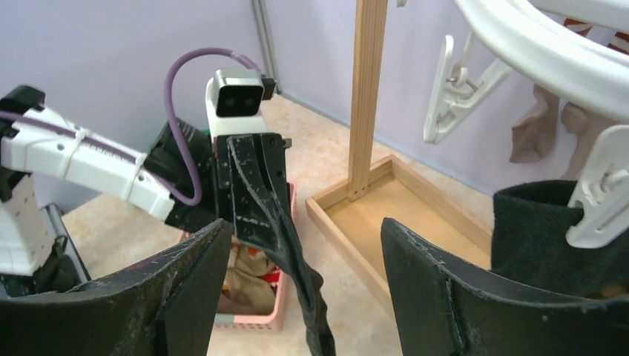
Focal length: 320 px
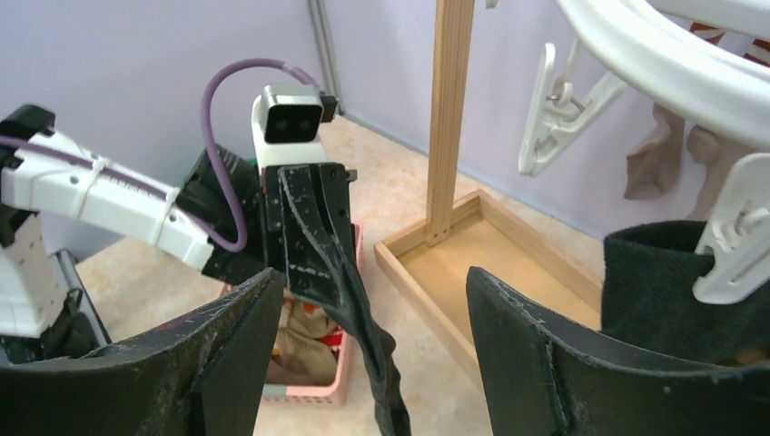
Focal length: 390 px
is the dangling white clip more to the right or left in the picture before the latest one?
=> right
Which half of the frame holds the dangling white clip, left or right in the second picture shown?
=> right
